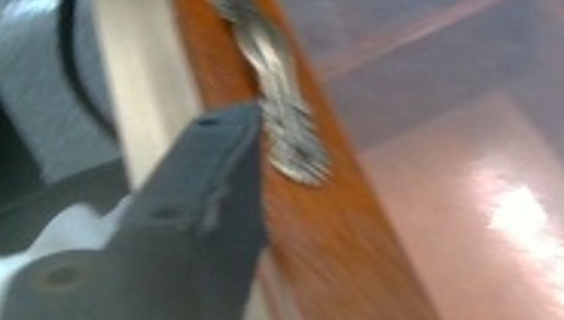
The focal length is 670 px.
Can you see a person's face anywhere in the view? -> No, there is no face in view.
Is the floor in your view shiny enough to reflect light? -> Yes, there's a bright glare
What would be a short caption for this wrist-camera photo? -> Blurry drawer front with ornate metal handle
Check which of the point at (123, 86) and the point at (28, 132) is farther from the camera. -> It would be the point at (28, 132).
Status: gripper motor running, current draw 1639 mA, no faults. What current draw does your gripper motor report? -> 1639 mA
